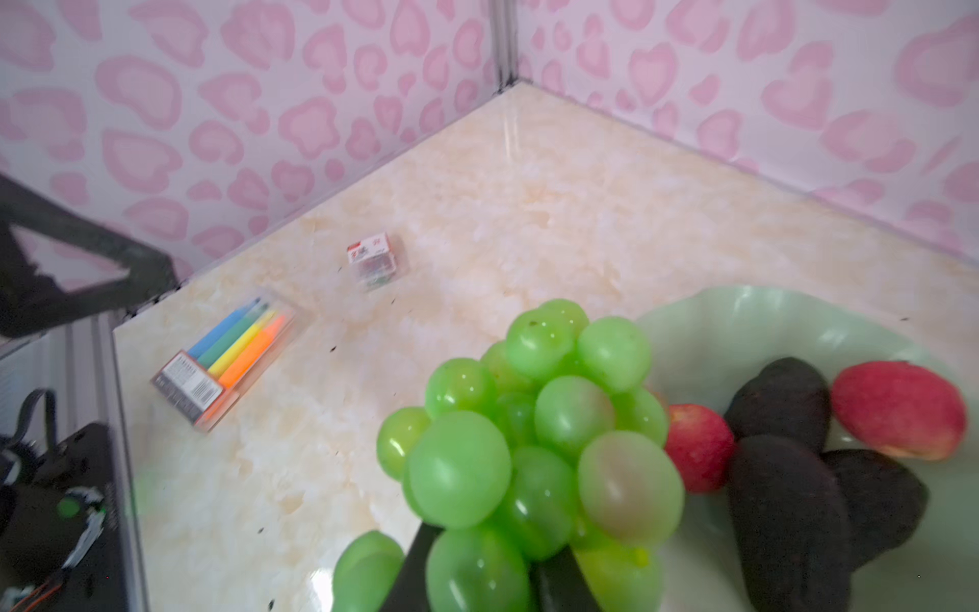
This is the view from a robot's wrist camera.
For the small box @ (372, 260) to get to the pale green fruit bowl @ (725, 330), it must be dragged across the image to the right.
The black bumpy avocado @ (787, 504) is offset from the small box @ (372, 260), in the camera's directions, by 289 mm to the right, 147 mm down and 217 mm back.
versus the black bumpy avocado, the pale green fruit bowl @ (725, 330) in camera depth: farther
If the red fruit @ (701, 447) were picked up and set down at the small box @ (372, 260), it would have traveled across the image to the left.
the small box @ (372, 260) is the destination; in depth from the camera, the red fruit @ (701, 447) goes farther
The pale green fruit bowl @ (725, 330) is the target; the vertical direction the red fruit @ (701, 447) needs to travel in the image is up.
